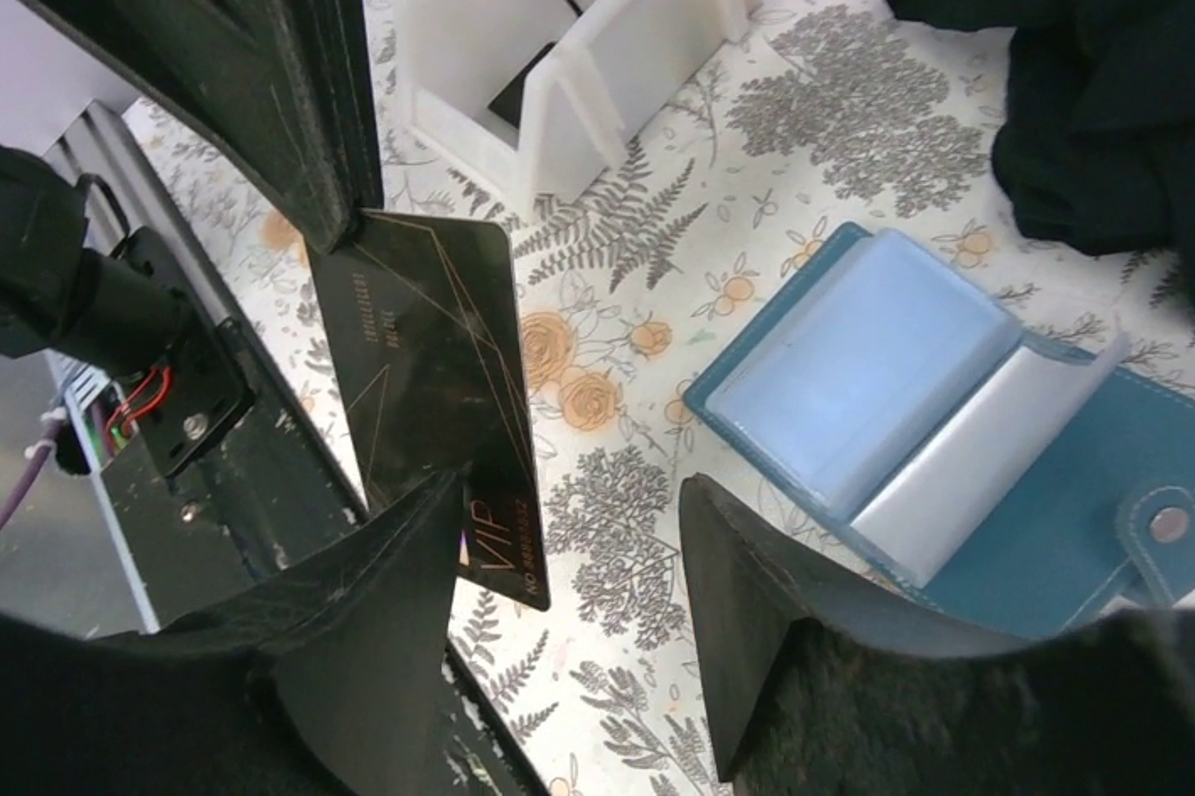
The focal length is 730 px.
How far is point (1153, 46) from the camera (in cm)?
20.0
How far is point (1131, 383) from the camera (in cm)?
23.2
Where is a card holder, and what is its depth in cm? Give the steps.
Pixel: (995, 462)
Edges: (775, 299), (1192, 588)
Size in the image = √((1192 − 775)² + (588 − 299)²) = 507 px
True size ≈ 16.5 cm
Distance = focal length × true size / size in the image = 730 × 16.5 / 507 = 23.8 cm
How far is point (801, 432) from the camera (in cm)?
26.5
